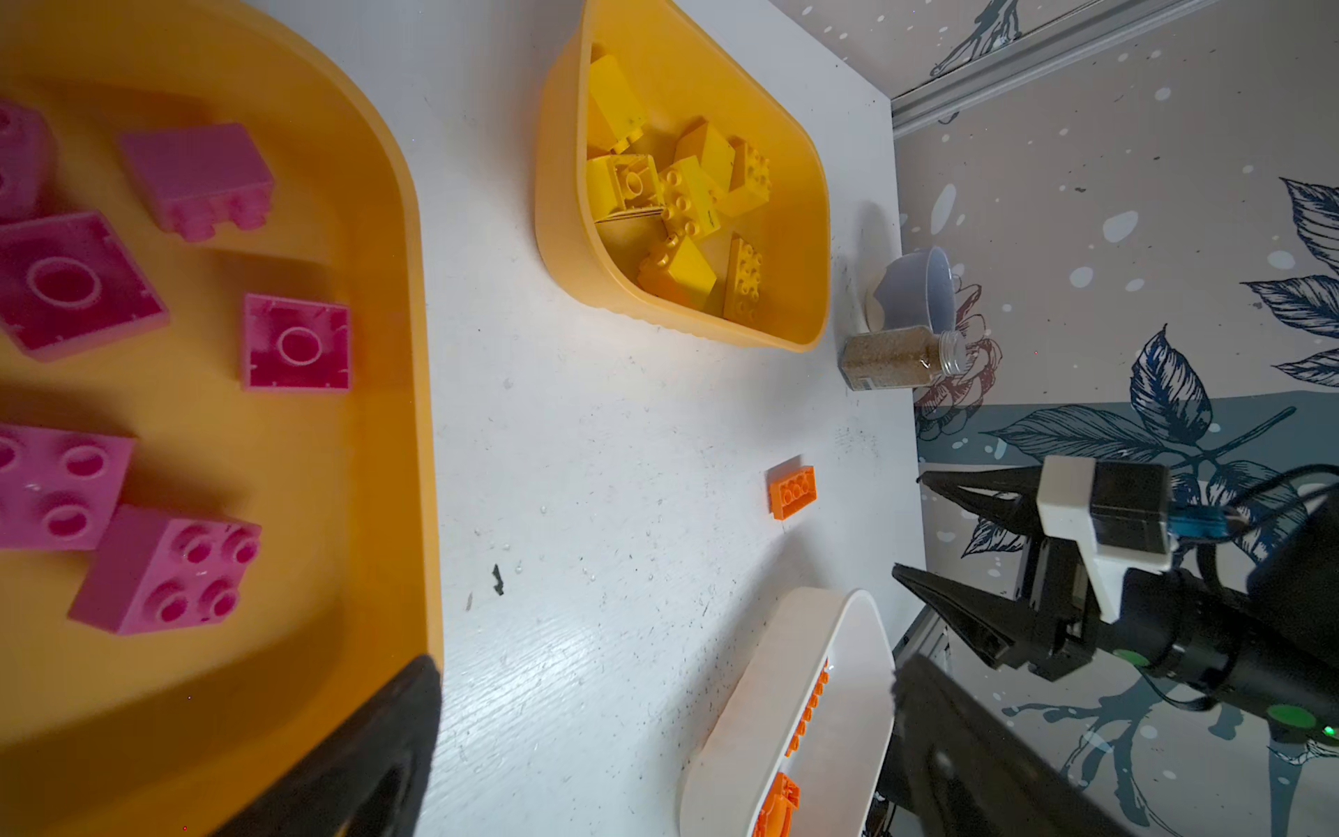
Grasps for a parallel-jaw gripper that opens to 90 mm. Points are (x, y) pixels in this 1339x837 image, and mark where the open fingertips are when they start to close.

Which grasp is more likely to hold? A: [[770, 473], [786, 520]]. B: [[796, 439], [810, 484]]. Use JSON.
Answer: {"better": "A", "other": "slips"}

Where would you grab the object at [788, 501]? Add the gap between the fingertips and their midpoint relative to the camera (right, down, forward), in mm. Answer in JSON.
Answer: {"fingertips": [[785, 451], [791, 529]], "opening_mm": 70, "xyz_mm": [115, 73, 448]}

